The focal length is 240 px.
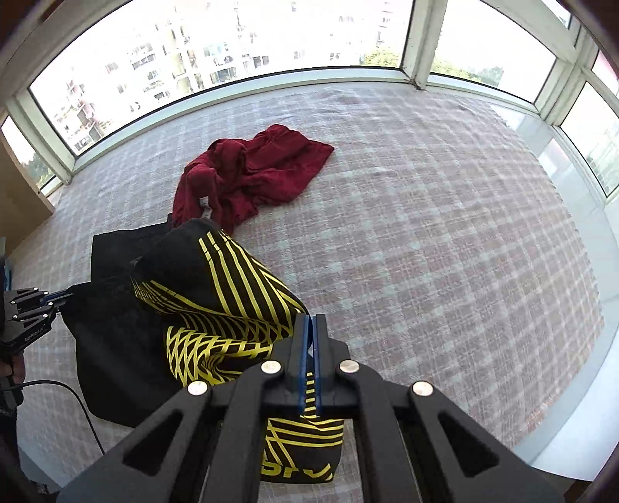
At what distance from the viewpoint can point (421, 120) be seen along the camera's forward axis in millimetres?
354

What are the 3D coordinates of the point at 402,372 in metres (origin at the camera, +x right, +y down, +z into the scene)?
(0.092, 0.114, 0.205)

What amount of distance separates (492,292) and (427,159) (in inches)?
8.50

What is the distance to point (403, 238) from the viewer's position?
26.0cm

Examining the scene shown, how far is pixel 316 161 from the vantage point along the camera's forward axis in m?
0.30

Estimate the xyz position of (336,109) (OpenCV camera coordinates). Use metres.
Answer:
(0.046, -0.260, 0.359)

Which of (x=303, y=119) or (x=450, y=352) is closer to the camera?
(x=450, y=352)

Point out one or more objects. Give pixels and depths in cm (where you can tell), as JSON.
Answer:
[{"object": "black cable", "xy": [82, 406]}, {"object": "plaid cloth", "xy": [444, 231], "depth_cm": 26.4}]

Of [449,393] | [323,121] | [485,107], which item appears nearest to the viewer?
[449,393]

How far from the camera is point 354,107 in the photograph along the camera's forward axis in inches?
14.25

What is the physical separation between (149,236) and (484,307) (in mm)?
426

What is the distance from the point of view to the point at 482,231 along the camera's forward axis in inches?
10.40

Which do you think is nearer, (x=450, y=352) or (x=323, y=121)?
(x=450, y=352)

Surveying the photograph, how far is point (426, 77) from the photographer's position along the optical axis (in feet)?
1.26

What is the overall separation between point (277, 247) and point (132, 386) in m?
0.23

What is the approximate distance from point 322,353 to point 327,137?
0.32 meters

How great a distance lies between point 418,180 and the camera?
0.29m

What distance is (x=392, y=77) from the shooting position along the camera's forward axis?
405mm
